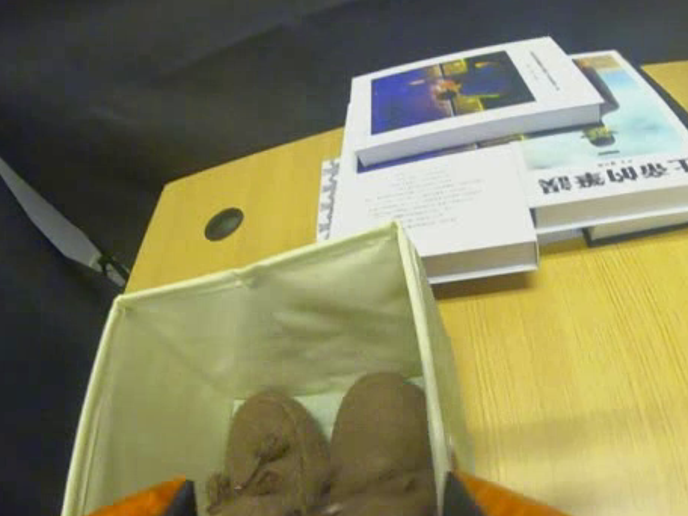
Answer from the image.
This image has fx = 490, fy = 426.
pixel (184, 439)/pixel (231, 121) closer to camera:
Pixel (184, 439).
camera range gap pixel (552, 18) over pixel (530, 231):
9 inches.
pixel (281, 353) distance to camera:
13 inches.
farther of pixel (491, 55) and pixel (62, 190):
Pixel (62, 190).
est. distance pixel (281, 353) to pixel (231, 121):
21 inches.
